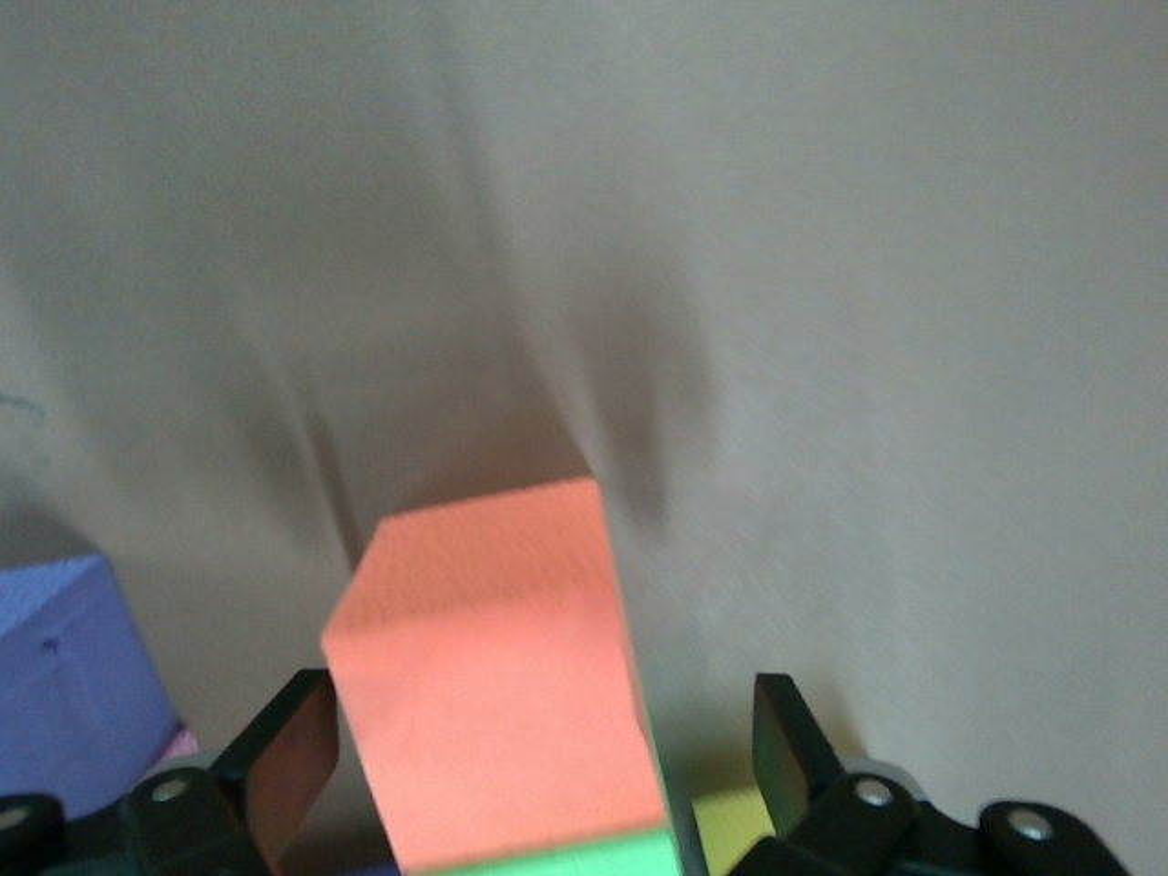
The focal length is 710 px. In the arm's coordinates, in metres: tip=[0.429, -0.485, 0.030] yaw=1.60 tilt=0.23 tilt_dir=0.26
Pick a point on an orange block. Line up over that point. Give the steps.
Orange block: pixel (493, 685)
Where the gripper would land: (545, 713)
Gap right in the picture: about -0.009 m
Gap up in the picture: about 0.024 m
Picture right, in the arm's axes = (cos(yaw), sin(yaw)) = (cos(1.60), sin(1.60)) = (-0.029, 1.000)
Picture up, in the arm's axes = (-sin(yaw), cos(yaw)) = (-1.000, -0.029)
Move = gap right * picture right + gap up * picture up = -0.009 * (-0.029, 1.000) + 0.024 * (-1.000, -0.029) = (-0.024, -0.010) m
Goal = tip + move = (0.429, -0.485) + (-0.024, -0.010) = (0.405, -0.495) m
Distance to move = sqrt((-0.024)^2 + (-0.010)^2) = 0.026 m
Already lined up (within 0.02 m)? 0.026 >= 0.02, so no
